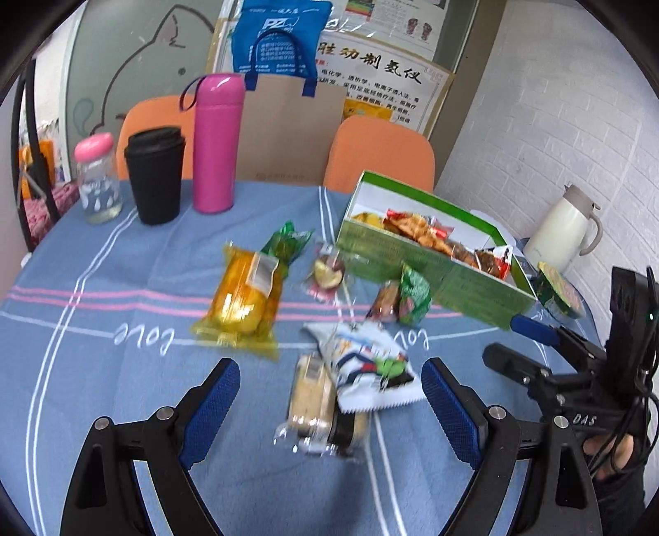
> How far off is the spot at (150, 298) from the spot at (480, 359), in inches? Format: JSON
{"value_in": 14.3}
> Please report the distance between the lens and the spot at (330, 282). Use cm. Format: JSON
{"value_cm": 25.7}
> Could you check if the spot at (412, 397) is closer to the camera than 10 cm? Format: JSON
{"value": false}
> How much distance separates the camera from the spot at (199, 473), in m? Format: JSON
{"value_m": 0.121}
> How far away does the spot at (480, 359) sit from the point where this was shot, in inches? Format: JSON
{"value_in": 10.0}
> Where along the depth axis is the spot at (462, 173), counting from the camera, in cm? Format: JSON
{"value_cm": 91.6}
